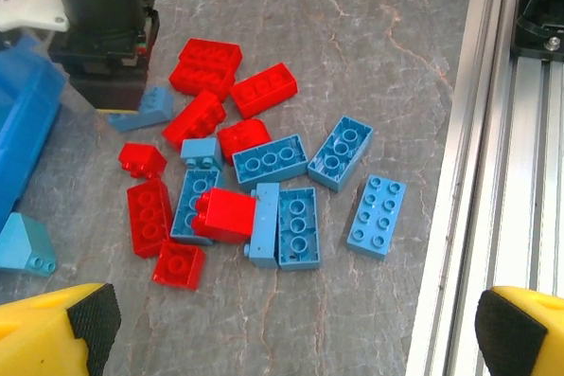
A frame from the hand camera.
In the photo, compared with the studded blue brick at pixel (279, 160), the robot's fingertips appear lower.
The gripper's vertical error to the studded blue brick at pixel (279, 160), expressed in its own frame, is 7.4 cm down.
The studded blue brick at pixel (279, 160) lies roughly 25.2 cm from the fingertips.
